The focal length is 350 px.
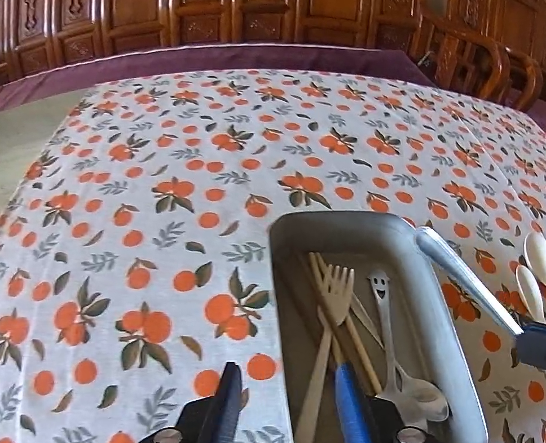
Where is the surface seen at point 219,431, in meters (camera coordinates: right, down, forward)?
(-0.015, 0.056, 0.081)

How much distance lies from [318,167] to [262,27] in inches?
38.45

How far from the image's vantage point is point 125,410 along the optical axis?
207 millimetres

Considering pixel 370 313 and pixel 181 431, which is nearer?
pixel 181 431

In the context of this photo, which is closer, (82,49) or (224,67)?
(224,67)

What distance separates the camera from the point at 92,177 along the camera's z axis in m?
0.392

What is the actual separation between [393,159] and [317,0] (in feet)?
3.187

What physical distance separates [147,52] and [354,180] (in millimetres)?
1027

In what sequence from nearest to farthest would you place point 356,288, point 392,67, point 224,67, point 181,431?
point 181,431
point 356,288
point 224,67
point 392,67

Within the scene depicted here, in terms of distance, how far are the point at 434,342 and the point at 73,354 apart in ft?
0.947

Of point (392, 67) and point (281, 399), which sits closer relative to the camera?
point (281, 399)

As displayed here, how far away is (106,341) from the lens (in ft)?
0.803

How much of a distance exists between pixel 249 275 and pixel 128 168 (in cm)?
22.2

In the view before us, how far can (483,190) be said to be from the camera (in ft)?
1.355

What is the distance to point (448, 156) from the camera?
46.2 cm

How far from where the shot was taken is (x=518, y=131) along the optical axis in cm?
58.9

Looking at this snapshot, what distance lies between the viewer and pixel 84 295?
0.274 meters

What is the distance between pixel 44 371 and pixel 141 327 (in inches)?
3.79

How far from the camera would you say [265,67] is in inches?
37.42

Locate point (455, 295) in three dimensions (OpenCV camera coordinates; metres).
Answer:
(0.172, 0.064, 0.289)

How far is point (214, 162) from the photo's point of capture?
1.344 ft

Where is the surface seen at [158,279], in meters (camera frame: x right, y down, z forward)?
(-0.100, 0.048, 0.290)

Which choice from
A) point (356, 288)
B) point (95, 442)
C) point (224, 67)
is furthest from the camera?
point (224, 67)
